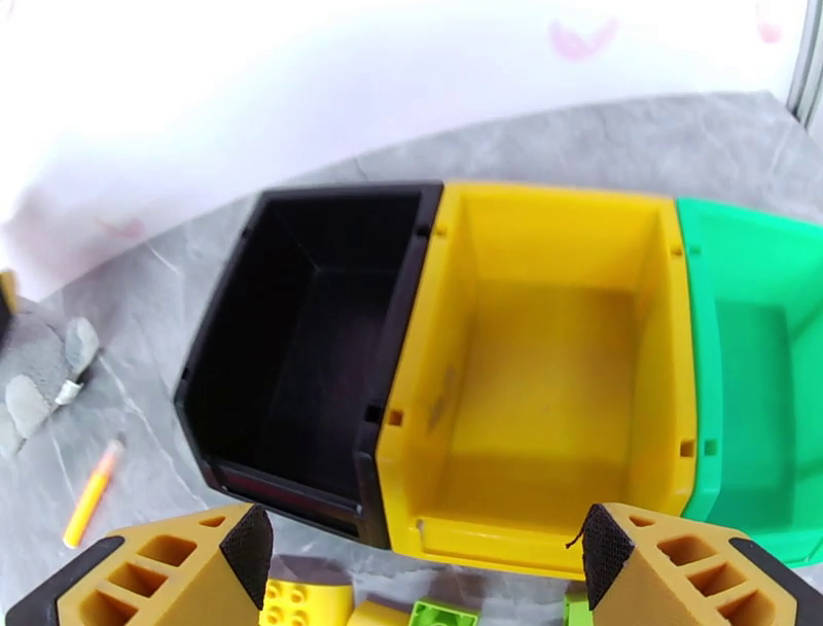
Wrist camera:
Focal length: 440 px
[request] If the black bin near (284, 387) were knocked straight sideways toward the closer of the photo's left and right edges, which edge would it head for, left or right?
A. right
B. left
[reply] B.
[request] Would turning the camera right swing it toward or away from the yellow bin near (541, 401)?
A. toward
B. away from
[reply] A.
